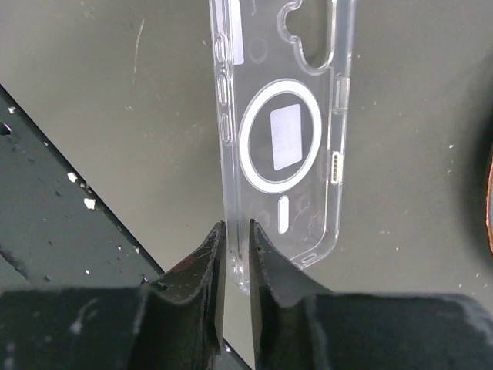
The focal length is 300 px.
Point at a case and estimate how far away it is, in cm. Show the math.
Location: (283, 107)
Endpoints: (220, 146), (343, 146)
Span in pixels = 343 − 220 = 123 px
True span ≈ 7.1 cm
Distance = focal length × true span ÷ span in pixels = 300 × 7.1 ÷ 123 = 17.3 cm
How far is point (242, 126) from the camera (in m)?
0.166
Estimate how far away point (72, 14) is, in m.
0.148
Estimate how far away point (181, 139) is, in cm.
16.8
